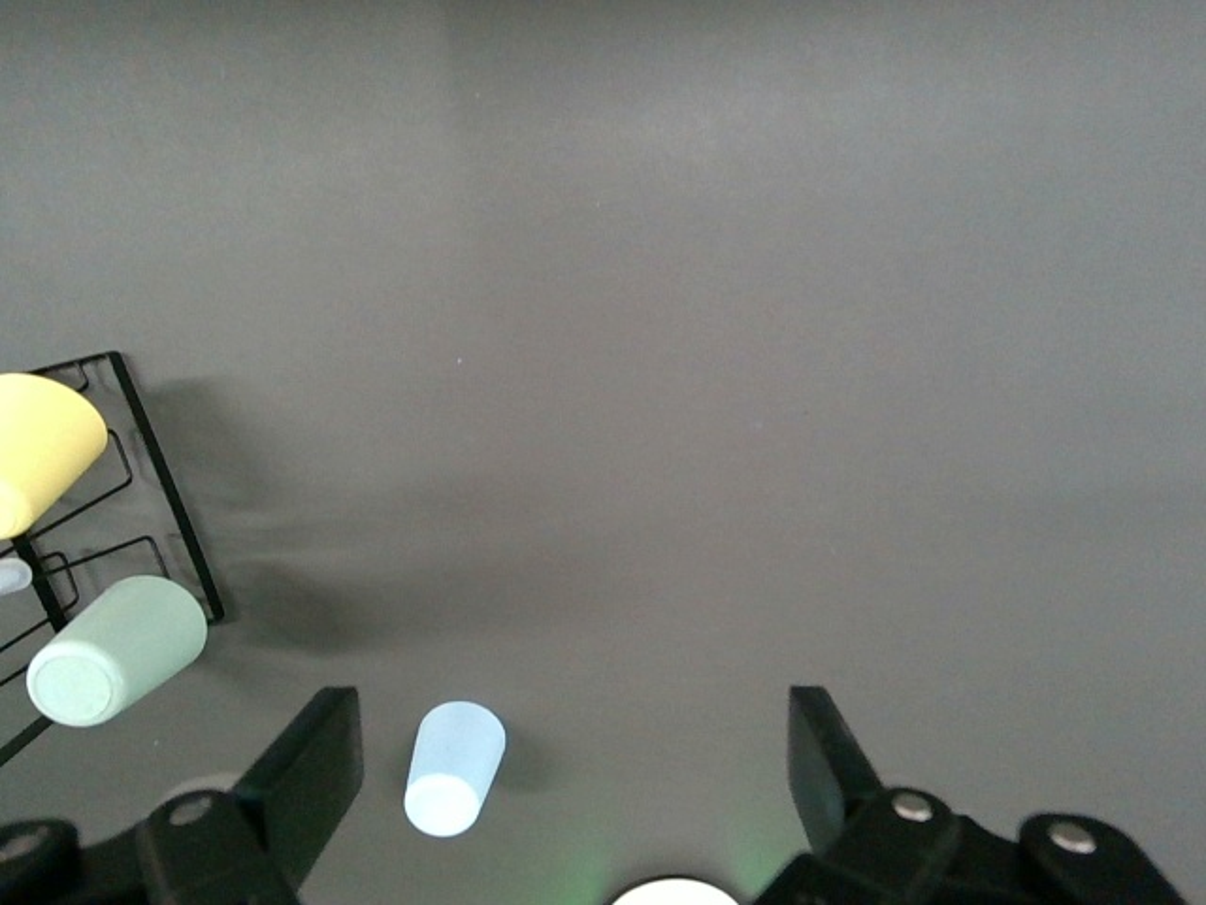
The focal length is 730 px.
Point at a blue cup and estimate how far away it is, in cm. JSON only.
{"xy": [455, 768], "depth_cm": 55.0}
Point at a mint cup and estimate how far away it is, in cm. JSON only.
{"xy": [117, 651], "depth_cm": 44.8}
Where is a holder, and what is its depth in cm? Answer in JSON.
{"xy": [161, 493], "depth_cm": 57.1}
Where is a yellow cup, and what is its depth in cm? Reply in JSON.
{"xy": [38, 447], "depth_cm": 42.9}
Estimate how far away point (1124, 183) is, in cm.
51.7
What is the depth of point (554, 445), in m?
0.564
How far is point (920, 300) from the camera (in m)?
0.537
